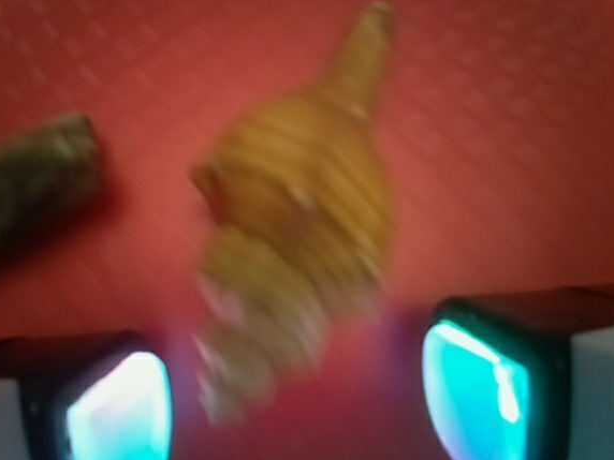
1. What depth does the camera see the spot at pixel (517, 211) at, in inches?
3.4 in
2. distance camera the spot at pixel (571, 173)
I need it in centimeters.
9.0 cm
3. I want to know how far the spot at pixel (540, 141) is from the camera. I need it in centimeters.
9.0 cm
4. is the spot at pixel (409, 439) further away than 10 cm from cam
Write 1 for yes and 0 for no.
0
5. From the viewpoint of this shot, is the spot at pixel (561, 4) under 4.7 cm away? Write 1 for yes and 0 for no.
0
